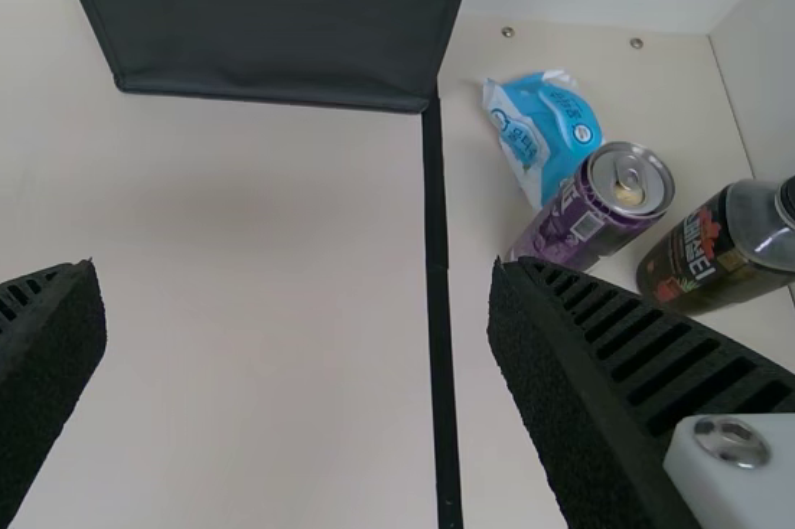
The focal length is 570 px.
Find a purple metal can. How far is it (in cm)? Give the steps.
Pixel: (619, 189)
Edge pixels: (561, 186), (622, 247)
Size in pixels = sqrt((622 - 561)**2 + (247 - 186)**2) = 86 px
True size ~ 5.4 cm
Distance = focal length * true size / size in pixels = 570 * 5.4 / 86 = 35.8 cm
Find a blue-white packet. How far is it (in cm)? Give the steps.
Pixel: (548, 127)
Edge pixels: (504, 148), (588, 108)
Size in pixels = sqrt((588 - 504)**2 + (148 - 108)**2) = 93 px
True size ~ 7.7 cm
Distance = focal length * true size / size in pixels = 570 * 7.7 / 93 = 47.2 cm
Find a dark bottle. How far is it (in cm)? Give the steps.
Pixel: (732, 252)
Edge pixels: (709, 200), (737, 301)
Size in pixels = sqrt((737 - 709)**2 + (301 - 200)**2) = 105 px
True size ~ 7.5 cm
Distance = focal length * true size / size in pixels = 570 * 7.5 / 105 = 40.7 cm
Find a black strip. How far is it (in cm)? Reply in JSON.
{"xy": [433, 167], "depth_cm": 50.9}
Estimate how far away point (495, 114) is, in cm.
51.2
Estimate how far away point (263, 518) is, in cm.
38.1
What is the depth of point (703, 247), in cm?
39.3
